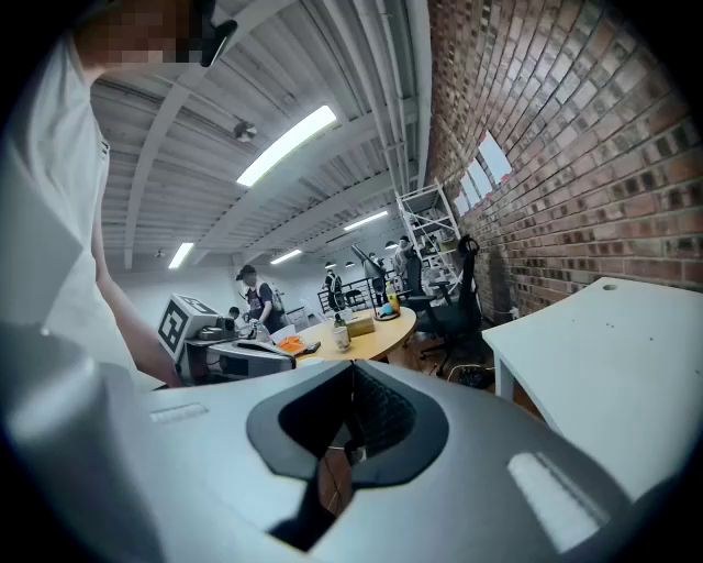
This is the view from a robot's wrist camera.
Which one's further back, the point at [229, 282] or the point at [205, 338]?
The point at [229, 282]
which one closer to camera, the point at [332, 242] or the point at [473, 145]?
The point at [473, 145]
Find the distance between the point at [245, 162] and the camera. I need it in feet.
5.7ft
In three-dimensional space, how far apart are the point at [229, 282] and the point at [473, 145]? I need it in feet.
18.6ft
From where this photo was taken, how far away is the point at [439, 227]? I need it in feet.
7.2ft
